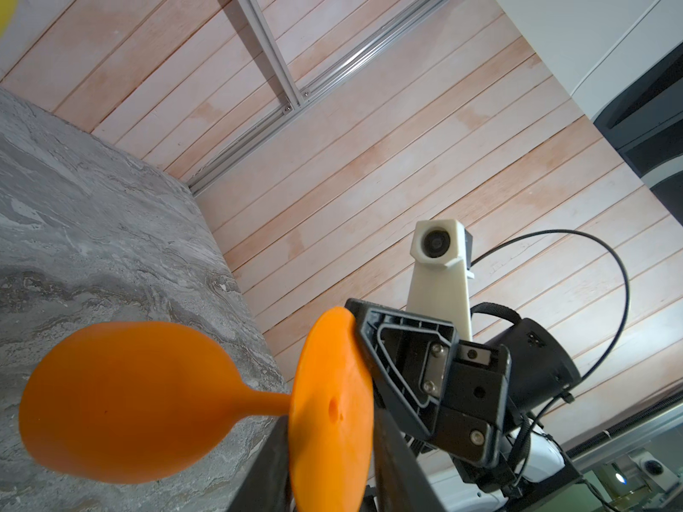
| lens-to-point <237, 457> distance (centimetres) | 43 |
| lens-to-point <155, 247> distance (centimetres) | 52 |
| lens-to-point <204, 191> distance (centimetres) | 82 |
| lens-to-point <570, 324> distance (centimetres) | 66 |
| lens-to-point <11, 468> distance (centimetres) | 22 |
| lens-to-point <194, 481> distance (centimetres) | 35 |
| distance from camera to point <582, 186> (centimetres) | 68 |
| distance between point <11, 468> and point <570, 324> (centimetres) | 89 |
